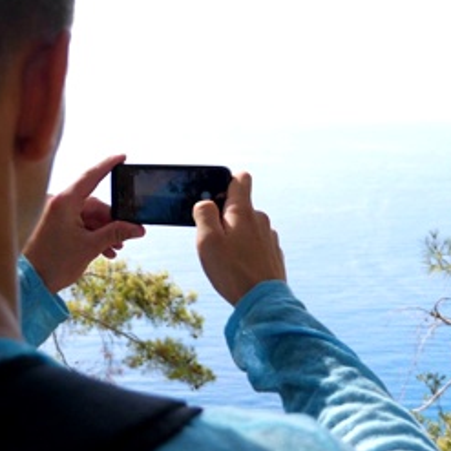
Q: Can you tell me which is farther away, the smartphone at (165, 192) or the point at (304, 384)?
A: the smartphone at (165, 192)
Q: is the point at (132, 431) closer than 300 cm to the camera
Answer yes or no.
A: yes
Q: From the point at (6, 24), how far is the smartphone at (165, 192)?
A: 38.1 cm
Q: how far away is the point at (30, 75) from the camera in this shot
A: 148.6 cm
